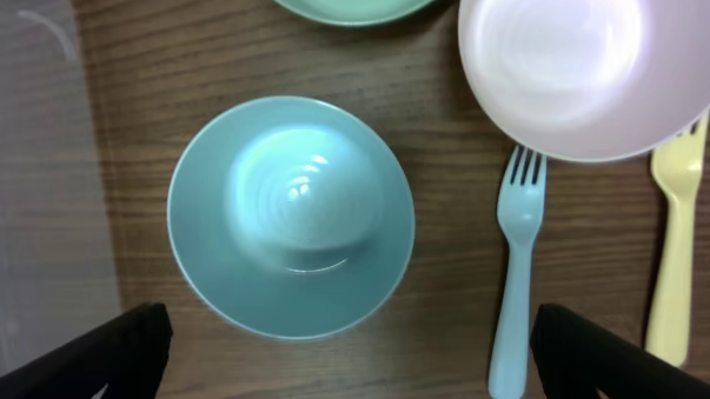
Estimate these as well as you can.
Along the tool axis, the pale green bowl at (346, 0) sits beyond the tool tip by 0.16 m.
To point straight at the pale green bowl at (346, 0), the robot's hand shifts in its camera picture up.
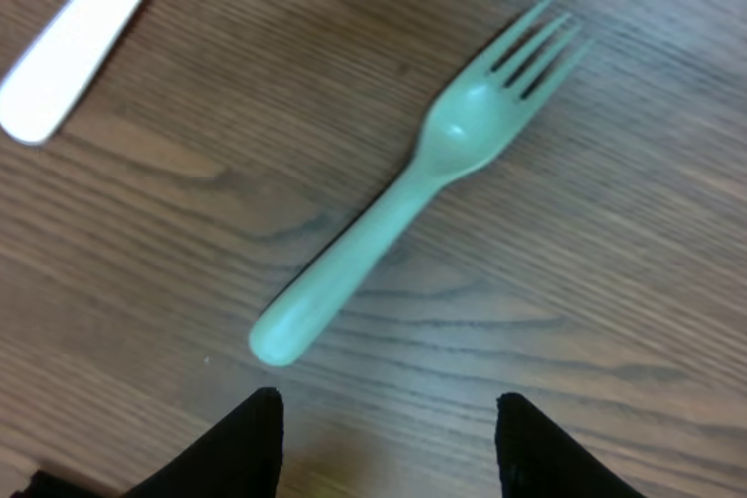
Along the tool axis, the white spoon sits beyond the tool tip by 0.10 m.
To point straight at the white spoon, the robot's hand shifts in its camera picture up.
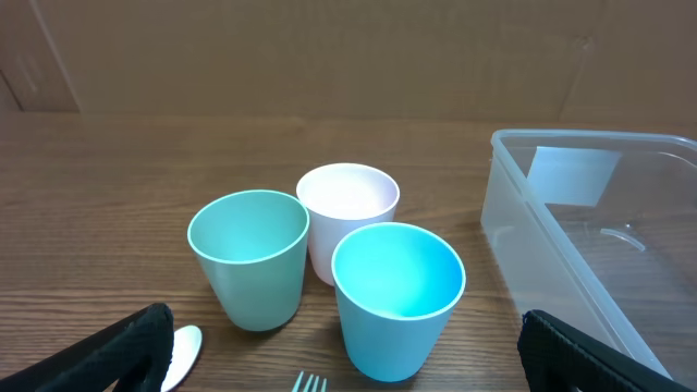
Along the tool axis, the teal cup at (247, 229) sits beyond the tool tip by 0.17 m.
To point straight at the white spoon, the robot's hand shifts in its camera picture down.
